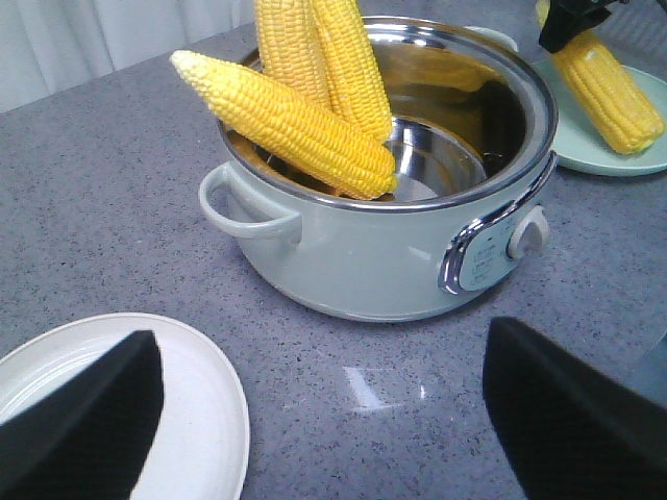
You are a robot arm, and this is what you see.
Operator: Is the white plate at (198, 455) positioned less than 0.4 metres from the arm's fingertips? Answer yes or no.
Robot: yes
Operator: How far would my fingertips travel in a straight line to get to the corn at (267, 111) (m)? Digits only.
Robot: 0.239
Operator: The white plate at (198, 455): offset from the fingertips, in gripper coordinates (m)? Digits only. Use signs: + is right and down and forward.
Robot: [-0.075, 0.183, 0.150]
